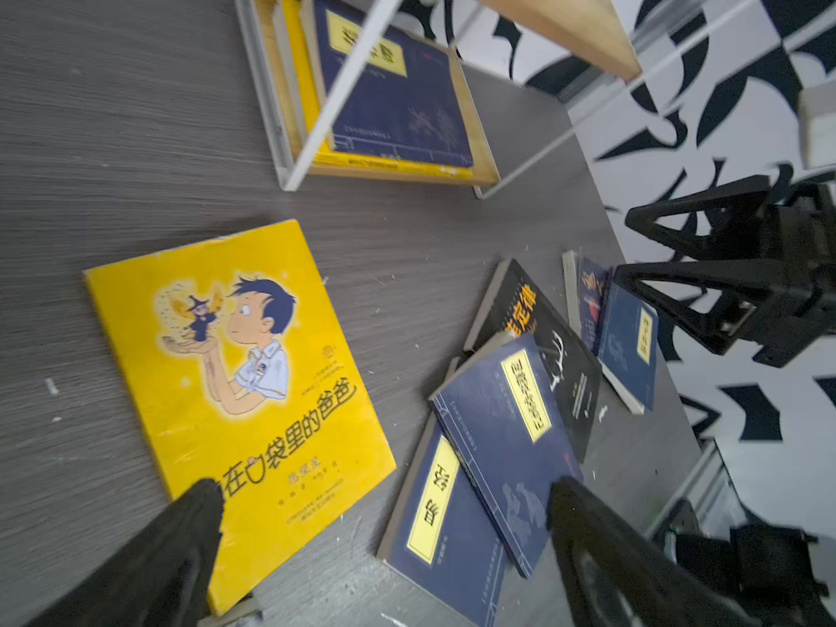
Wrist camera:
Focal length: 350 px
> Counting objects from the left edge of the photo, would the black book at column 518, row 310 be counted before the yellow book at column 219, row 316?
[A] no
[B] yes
A
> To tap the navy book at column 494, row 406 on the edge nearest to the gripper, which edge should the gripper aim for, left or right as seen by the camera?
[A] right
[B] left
B
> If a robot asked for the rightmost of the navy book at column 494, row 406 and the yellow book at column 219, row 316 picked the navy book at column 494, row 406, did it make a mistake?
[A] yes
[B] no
B
